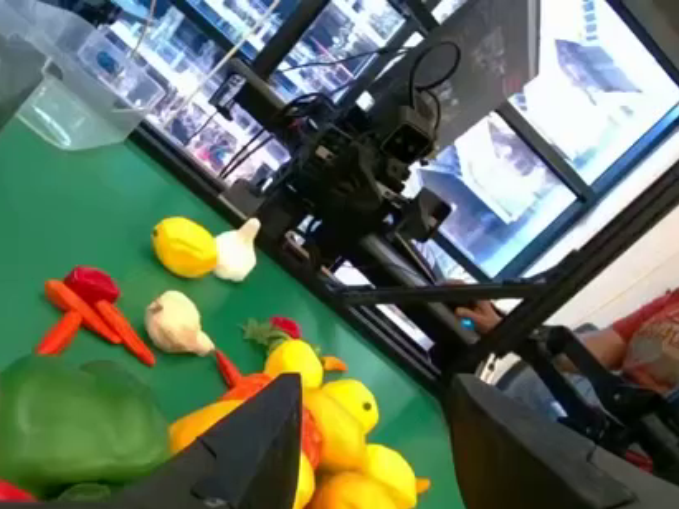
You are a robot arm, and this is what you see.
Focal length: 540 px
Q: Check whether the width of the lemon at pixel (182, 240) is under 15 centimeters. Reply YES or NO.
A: YES
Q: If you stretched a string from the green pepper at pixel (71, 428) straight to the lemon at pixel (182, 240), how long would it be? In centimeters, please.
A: 30.5 centimeters or so.
